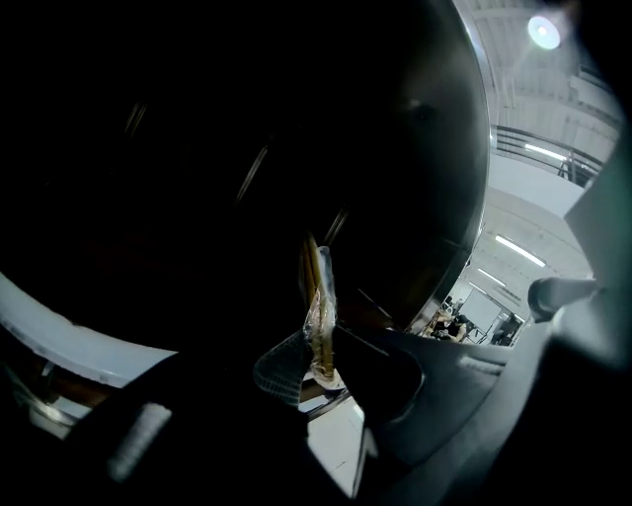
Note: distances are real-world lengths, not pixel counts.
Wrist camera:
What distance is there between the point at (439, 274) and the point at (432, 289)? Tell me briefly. approx 3.9 cm
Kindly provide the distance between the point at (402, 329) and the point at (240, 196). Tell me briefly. Somewhere around 55.1 cm.
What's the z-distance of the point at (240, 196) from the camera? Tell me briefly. Approximately 36.5 cm.
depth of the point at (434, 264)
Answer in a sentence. It's roughly 30.2 cm from the lens.
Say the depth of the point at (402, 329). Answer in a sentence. The camera is 32.3 cm from the point at (402, 329).
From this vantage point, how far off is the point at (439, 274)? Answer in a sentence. The camera is 28.6 cm from the point at (439, 274).
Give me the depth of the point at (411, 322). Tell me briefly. Estimated at 31.4 cm.
